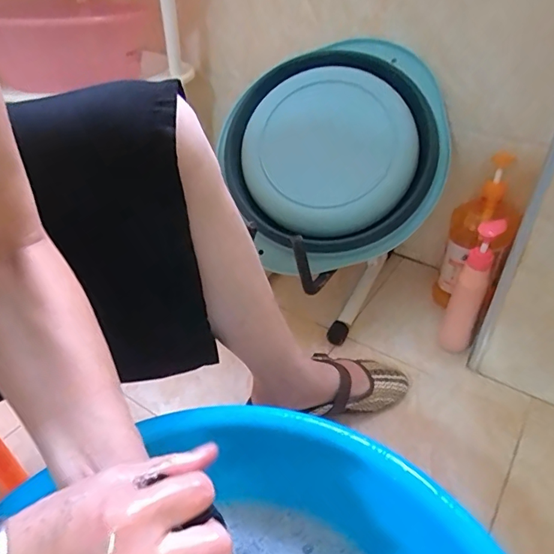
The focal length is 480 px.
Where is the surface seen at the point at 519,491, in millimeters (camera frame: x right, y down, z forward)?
(310, 274, 610)

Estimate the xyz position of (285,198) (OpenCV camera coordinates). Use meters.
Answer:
(0.013, -0.123, 0.751)

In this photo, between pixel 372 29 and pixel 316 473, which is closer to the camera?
pixel 316 473

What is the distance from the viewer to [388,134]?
747 mm

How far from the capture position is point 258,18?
910mm

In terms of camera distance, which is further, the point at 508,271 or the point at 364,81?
the point at 364,81

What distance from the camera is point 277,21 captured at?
35.29 inches

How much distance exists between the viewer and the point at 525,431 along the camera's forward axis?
68.7cm

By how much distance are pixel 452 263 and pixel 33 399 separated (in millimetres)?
697

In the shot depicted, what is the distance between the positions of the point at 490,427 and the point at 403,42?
62.0cm

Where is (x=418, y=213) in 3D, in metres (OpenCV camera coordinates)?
(0.217, -0.098, 0.730)

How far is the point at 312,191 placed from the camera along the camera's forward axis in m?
0.76

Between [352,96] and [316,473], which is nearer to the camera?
[316,473]

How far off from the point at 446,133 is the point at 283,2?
0.40 m

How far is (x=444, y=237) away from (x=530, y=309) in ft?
0.71

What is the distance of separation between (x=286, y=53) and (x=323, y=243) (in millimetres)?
413

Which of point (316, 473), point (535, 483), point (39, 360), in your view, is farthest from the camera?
point (535, 483)

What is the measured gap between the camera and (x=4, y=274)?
315mm

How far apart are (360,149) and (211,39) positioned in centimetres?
45.2

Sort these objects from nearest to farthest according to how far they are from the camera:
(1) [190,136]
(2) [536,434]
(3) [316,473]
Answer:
(1) [190,136] < (3) [316,473] < (2) [536,434]

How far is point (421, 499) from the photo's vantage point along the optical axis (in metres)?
0.43

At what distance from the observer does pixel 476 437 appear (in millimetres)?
665

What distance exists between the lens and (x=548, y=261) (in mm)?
621
